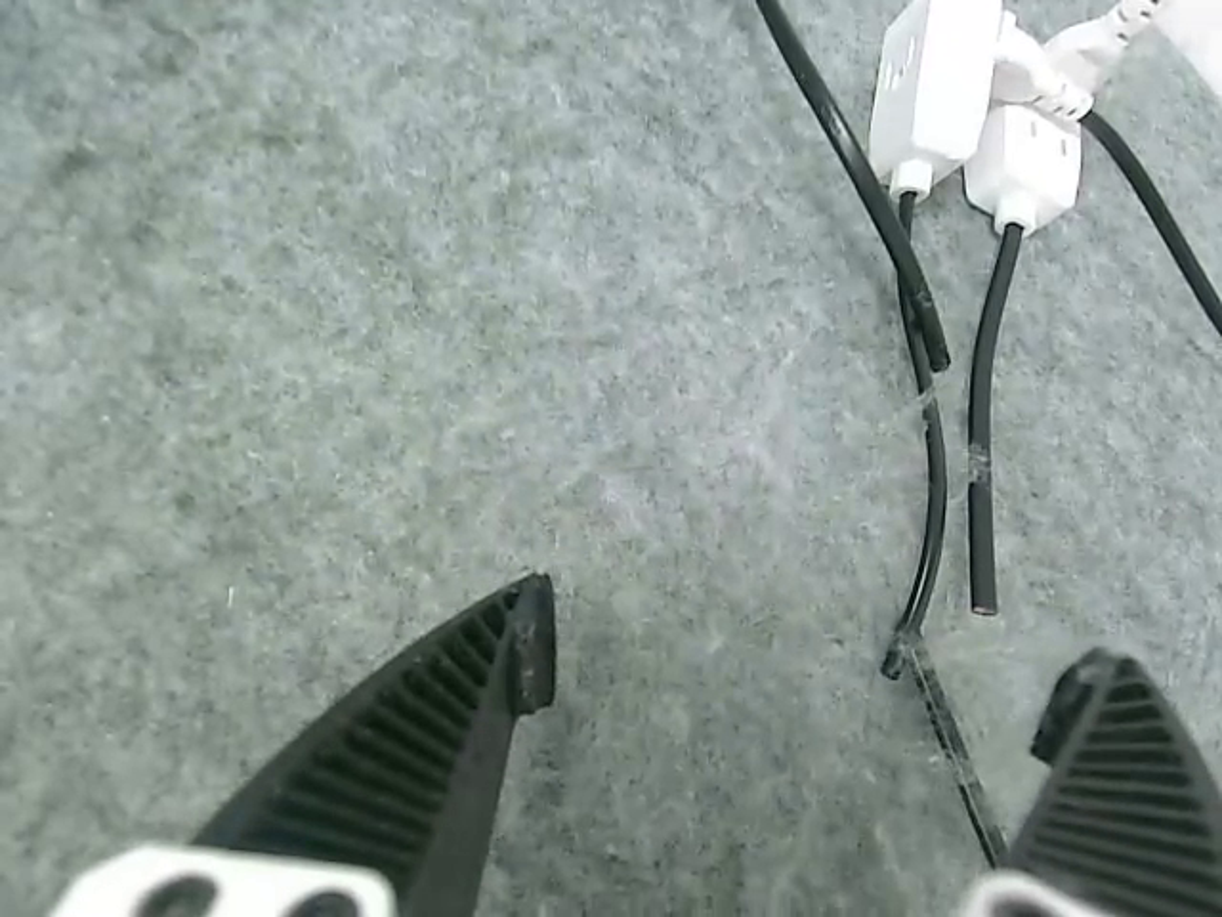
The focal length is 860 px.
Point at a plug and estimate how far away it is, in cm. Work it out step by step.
Location: (1024, 170)
Edges: (1022, 106), (1022, 226)
Size in the image = 226 - 106 = 120 px
True size: about 3.3 cm
Depth = focal length * true size / size in the image = 860 * 3.3 / 120 = 23.6 cm
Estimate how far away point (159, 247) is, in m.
0.155
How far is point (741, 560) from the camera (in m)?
0.180
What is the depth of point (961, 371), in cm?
22.1
